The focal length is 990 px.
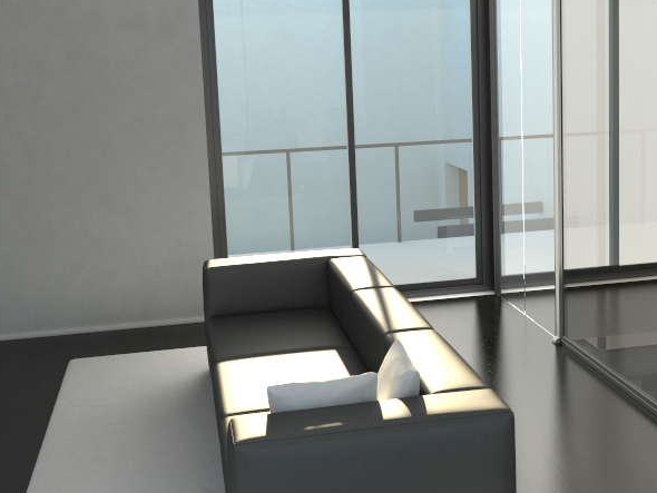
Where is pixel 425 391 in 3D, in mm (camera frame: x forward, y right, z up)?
(3453, 340, -502)

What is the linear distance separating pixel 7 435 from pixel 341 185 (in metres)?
2.88

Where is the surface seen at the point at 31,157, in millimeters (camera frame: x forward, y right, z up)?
(6517, -1910, 581)

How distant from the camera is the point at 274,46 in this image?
671 centimetres

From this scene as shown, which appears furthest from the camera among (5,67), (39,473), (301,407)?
(5,67)

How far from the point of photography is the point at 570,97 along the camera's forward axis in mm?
5497

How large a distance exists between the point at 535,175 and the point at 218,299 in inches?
85.0

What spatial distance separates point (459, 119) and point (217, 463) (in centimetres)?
344

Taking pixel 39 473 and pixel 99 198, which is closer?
pixel 39 473

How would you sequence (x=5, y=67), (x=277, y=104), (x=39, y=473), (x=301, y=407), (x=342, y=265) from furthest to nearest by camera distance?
1. (x=277, y=104)
2. (x=5, y=67)
3. (x=342, y=265)
4. (x=39, y=473)
5. (x=301, y=407)

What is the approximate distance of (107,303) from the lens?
6.78 meters

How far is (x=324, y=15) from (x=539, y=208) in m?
2.00

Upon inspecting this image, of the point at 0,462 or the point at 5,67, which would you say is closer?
the point at 0,462

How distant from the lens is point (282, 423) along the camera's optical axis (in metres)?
3.19

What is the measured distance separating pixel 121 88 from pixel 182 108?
403 mm

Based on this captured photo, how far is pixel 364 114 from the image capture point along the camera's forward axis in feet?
22.7

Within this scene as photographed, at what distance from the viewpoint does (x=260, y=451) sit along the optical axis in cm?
309

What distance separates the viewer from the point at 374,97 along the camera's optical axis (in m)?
6.91

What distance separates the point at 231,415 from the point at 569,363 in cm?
233

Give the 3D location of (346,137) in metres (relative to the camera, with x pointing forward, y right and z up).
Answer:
(6.91, 0.13, 0.77)

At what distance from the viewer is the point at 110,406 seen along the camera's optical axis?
17.5ft

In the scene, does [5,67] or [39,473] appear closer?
[39,473]

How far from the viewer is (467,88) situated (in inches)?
276
